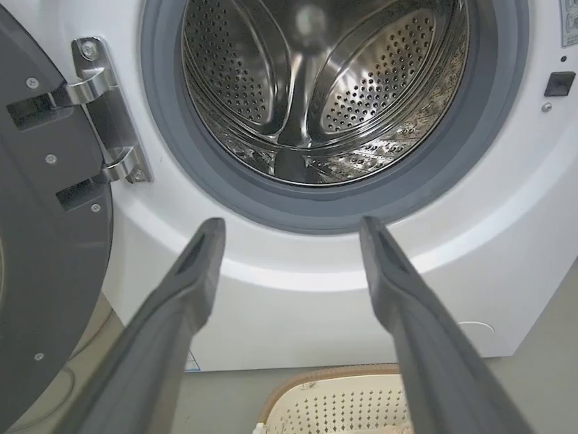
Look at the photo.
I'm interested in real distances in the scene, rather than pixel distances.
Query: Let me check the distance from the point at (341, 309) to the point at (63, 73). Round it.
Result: approx 16 in
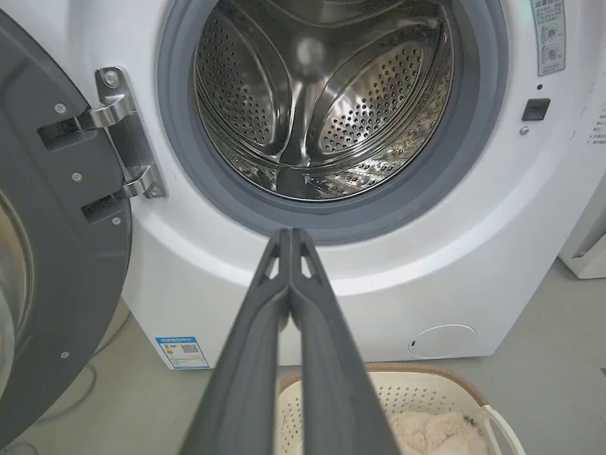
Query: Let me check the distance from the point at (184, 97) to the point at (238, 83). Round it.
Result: approx 15 in
